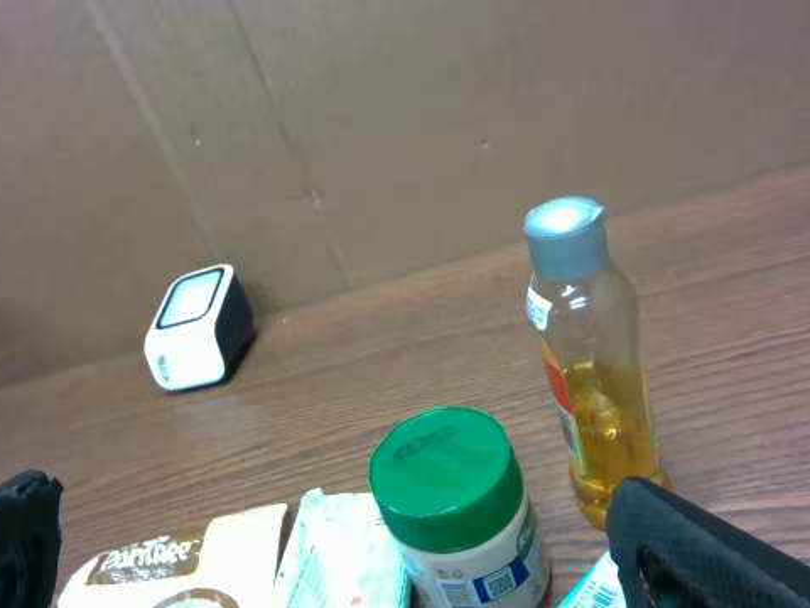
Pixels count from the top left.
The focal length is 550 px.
Give me the range from the camera to the barcode @ column 505, row 583.
232mm.

To get my fingers lined up with the barcode @ column 505, row 583, which way and how far do I move sideways?
67mm to the right.

How far do you have to raise or lower the gripper, in its own frame, to point straight at the barcode @ column 505, row 583?
135mm down.

